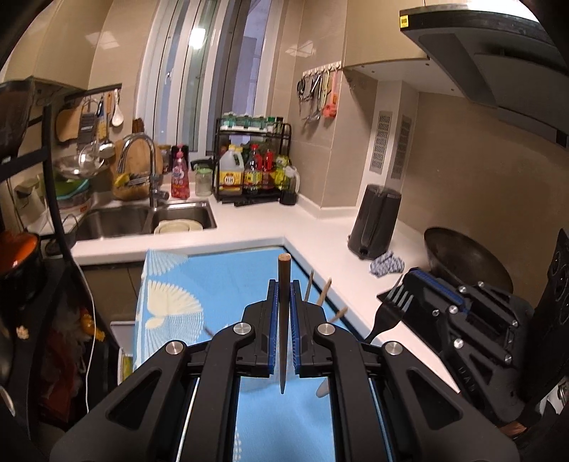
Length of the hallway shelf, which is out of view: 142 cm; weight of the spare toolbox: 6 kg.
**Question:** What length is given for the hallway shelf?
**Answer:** The hallway shelf's length is given as 142 cm.

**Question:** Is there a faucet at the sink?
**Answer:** Yes, there is.

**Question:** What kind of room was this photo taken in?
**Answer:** It was taken in a kitchen.

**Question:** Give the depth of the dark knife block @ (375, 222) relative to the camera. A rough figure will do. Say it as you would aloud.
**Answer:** six hundred forty-five millimetres

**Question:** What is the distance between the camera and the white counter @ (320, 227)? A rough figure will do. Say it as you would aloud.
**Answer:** nine hundred twenty millimetres

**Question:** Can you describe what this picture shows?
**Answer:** A black gripper reaches into a kitchen with a pale counter, a sink, a rack of bottles, hanging utensils and a blue patterned covering in the middle.

